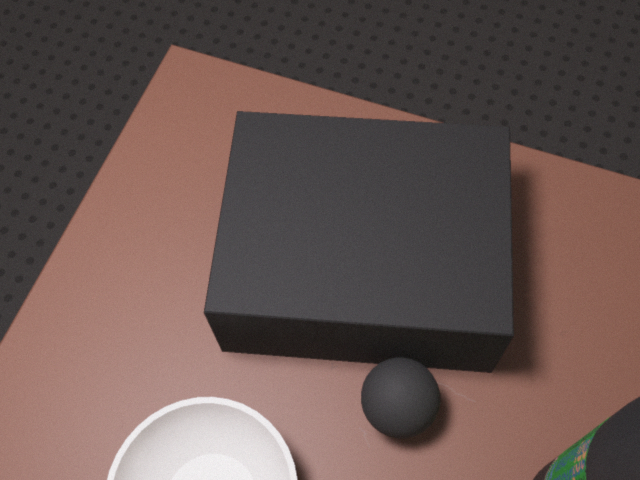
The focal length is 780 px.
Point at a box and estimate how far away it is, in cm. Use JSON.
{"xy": [365, 241], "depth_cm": 40.9}
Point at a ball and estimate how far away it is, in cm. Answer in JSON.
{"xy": [400, 398], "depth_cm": 39.7}
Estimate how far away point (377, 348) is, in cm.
42.2
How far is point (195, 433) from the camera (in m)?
0.42
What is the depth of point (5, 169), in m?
1.23
